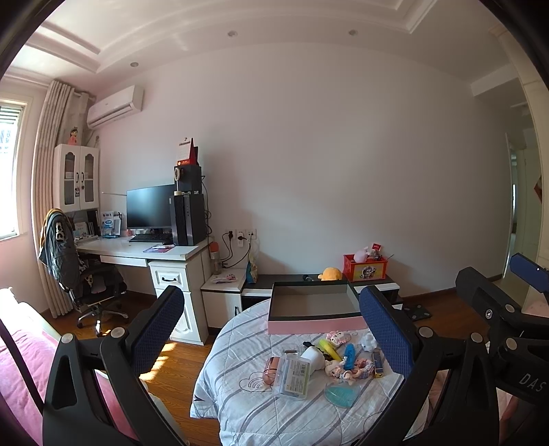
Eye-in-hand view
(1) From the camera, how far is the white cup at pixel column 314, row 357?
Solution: Seen from the camera, the white cup at pixel column 314, row 357 lies at a depth of 36.3 cm.
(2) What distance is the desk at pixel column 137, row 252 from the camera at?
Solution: The camera is separated from the desk at pixel column 137, row 252 by 126.2 cm.
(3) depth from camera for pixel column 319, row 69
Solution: Along the camera's viewing axis, pixel column 319, row 69 is 147.8 cm out.
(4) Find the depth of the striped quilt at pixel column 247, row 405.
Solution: The camera depth at the striped quilt at pixel column 247, row 405 is 28.3 cm.
